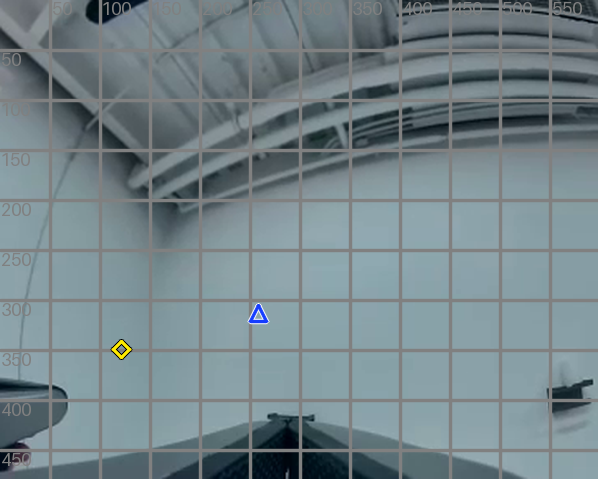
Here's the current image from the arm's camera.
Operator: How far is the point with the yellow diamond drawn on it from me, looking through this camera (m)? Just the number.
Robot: 1.29
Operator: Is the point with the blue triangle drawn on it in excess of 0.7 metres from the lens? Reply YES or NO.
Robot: YES
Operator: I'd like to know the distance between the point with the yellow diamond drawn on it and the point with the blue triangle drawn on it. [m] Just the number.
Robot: 1.00
